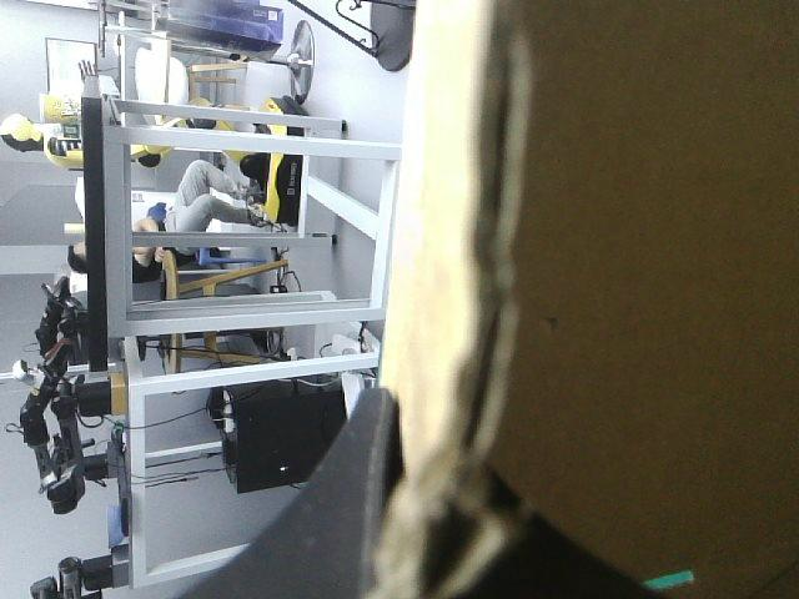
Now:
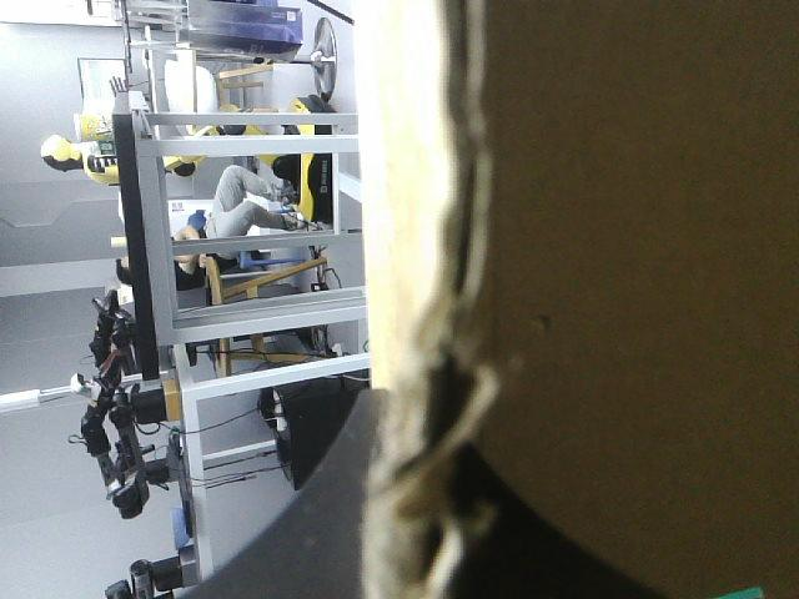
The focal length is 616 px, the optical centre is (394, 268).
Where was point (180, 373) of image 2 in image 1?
[129, 367]
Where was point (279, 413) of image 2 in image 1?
[228, 414]
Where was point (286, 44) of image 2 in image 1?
[266, 43]
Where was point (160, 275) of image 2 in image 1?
[117, 265]
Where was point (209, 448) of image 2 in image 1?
[152, 446]
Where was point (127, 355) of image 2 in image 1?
[74, 344]
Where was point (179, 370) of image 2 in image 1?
[128, 363]
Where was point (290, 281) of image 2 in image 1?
[248, 281]
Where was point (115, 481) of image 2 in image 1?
[51, 474]
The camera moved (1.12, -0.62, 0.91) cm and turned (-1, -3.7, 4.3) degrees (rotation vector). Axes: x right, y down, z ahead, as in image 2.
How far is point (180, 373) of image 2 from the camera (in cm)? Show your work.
In image 1: (129, 367)
Lens distortion: small
Corrected for the turn = (129, 367) rotated by (1, 3.7, -4.3) degrees = (183, 371)
Parallax in x = 183 − 180 = 3 px, too small to triangulate
Estimated depth ≈ 224.3 cm
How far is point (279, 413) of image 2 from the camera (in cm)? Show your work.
In image 1: (228, 414)
Lens distortion: small
Corrected for the turn = (228, 414) rotated by (1, 3.7, -4.3) degrees = (281, 411)
Parallax in x = 281 − 279 = 2 px, too small to triangulate
Estimated depth ≈ 263.1 cm
